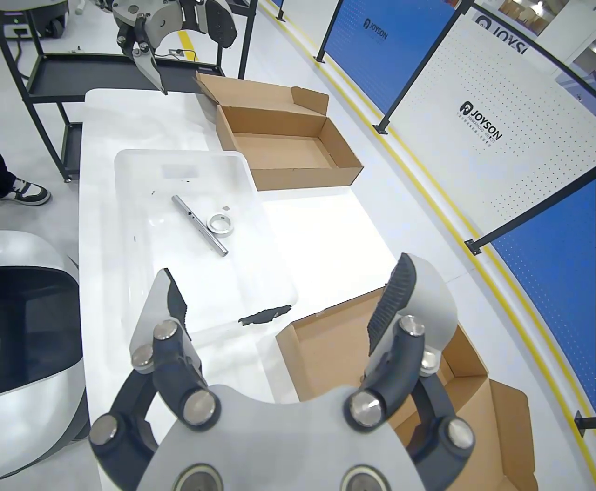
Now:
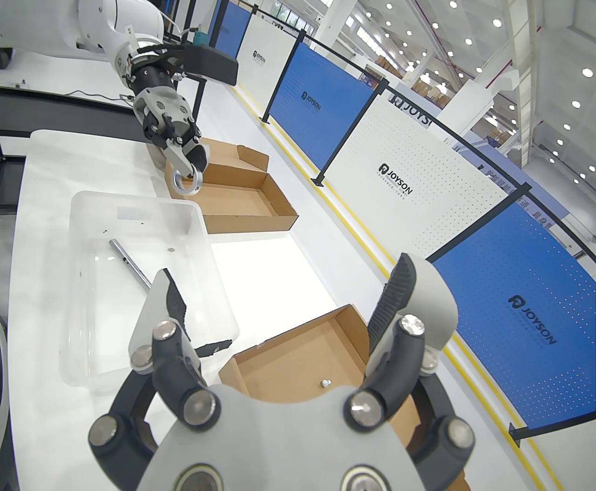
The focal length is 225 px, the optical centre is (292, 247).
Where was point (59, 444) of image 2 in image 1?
hidden
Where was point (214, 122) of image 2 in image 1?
[263, 65]
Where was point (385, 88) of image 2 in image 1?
[471, 6]
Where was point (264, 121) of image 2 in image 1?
[319, 60]
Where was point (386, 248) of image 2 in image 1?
[460, 208]
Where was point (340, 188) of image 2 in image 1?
[407, 136]
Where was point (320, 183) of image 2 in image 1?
[384, 130]
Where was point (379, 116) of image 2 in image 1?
[462, 42]
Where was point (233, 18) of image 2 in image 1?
out of view
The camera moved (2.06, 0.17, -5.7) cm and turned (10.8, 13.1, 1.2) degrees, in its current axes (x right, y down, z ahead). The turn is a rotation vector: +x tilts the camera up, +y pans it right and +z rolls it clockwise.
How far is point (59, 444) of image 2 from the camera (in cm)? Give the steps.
Same point in image 1: hidden, so can't triangulate
Depth ≈ 22.5 cm
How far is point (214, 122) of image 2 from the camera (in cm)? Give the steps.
Same point in image 1: (263, 65)
Lens distortion: too large to triangulate
Depth ≈ 219.3 cm
